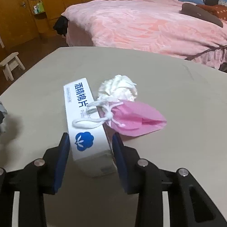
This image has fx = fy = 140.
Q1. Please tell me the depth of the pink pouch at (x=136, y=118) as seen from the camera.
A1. Around 15.7 cm

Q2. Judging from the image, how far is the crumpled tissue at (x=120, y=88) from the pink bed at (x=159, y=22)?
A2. Around 49.6 cm

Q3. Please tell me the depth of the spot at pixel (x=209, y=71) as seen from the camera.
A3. Around 24.9 cm

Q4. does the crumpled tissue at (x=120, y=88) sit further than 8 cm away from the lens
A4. Yep

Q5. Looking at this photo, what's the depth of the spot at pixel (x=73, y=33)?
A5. Around 100.2 cm

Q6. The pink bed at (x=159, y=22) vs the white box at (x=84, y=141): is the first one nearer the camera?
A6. Nope

